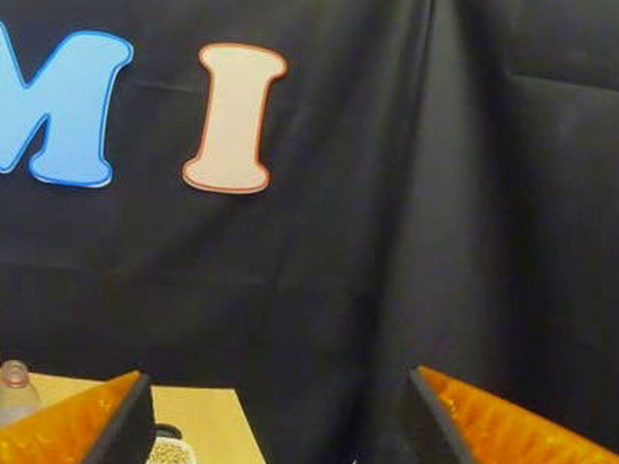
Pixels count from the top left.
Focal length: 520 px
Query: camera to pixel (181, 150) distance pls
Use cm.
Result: 88.4
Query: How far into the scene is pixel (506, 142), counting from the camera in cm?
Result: 77.3
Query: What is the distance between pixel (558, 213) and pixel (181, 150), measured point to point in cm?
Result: 64.9
